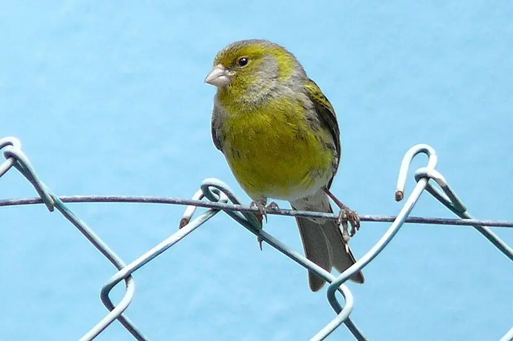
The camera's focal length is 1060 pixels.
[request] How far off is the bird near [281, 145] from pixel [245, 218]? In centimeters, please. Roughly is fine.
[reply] My estimate is 10 centimeters.
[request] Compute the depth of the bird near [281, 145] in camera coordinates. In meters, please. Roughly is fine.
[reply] 0.43 meters.
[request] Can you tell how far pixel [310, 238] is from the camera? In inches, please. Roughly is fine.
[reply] Estimated at 18 inches.
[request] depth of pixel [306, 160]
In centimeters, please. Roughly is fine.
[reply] I'd estimate 44 centimeters.
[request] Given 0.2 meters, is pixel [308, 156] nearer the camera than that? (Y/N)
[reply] N
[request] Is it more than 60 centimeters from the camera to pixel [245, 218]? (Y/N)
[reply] N
